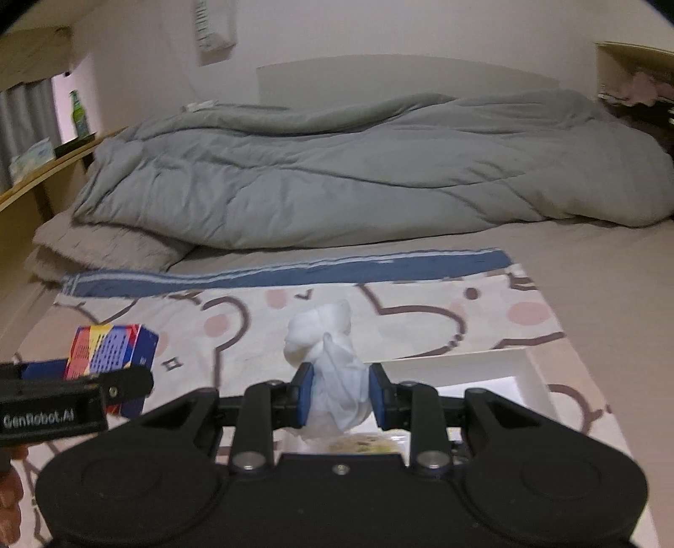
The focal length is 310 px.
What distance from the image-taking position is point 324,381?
129mm

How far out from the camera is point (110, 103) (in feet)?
2.819

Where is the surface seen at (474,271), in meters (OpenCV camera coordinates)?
(0.230, -0.039, 0.518)

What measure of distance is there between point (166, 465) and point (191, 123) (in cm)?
94.0

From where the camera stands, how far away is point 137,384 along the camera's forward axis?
13.5 centimetres

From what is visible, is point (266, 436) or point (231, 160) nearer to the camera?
point (266, 436)

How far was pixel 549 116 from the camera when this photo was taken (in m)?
0.743

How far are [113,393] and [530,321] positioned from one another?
46.9 cm

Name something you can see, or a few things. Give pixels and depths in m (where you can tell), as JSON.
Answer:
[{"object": "white tray", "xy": [497, 367], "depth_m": 0.337}, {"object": "green bottle", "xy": [78, 112]}, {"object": "crumpled white tissue wad", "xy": [329, 358], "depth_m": 0.134}, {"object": "card box", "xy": [110, 350], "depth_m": 0.152}, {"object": "wooden ledge", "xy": [46, 169]}]

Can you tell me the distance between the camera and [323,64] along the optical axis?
0.867 meters

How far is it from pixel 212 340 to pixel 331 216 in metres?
0.337

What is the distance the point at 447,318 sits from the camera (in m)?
0.439

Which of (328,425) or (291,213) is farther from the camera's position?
(291,213)

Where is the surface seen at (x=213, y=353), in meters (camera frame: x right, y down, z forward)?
(-0.184, 0.085, 0.415)

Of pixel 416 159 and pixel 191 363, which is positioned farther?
pixel 416 159

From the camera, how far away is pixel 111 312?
496 millimetres

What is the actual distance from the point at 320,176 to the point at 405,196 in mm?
187

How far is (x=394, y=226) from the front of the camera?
0.621 m
